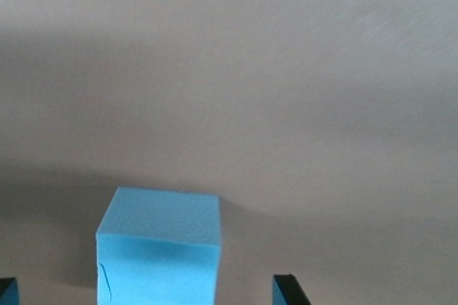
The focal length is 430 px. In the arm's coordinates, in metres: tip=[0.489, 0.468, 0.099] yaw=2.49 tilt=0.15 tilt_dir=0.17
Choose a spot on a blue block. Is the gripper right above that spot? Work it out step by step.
Blue block: pixel (158, 238)
Where the gripper would land: (158, 243)
Offset right in the picture ≈ 0.000 m
Offset up in the picture ≈ 0.003 m
Picture right, in the arm's axes = (cos(yaw), sin(yaw)) = (cos(2.49), sin(2.49)) = (-0.795, 0.606)
Picture up, in the arm's axes = (-sin(yaw), cos(yaw)) = (-0.606, -0.795)
Move = offset right × picture right + offset up × picture up = 0.000 × (-0.795, 0.606) + 0.003 × (-0.606, -0.795) = (-0.002, -0.002) m
New position = tip + move = (0.489, 0.468) + (-0.002, -0.002) = (0.487, 0.466) m
Distance to move = √((-0.002)² + (-0.002)²) = 0.003 m
Lined up (within 0.02 m)? 0.003 < 0.02, so yes
